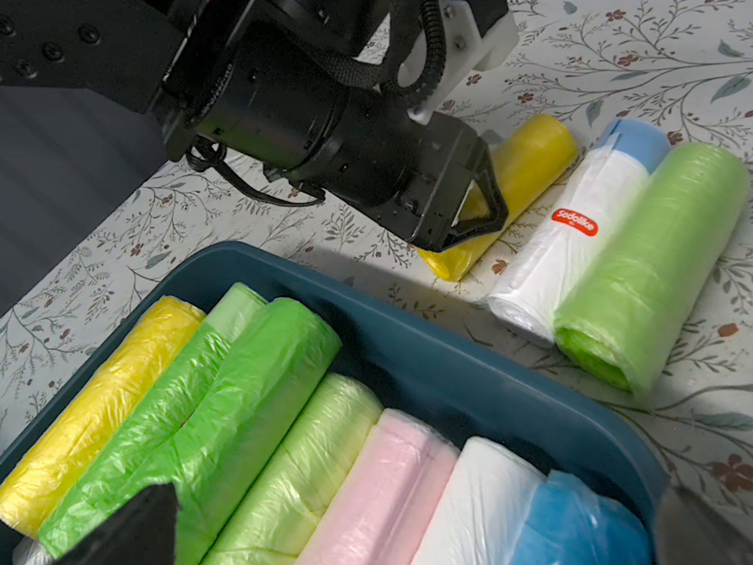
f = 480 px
> What's the left-right separation from the fingertips to the yellow roll at [27, 496]? I need it in inches.
left by 8.1
> How far do I shift left or right to line up with the green roll at [621, 316]? I need it in inches.
right by 3.7
> How far must you still advance to be level with the green roll at [621, 316]? I need it in inches. Leave out the unit.
5.1
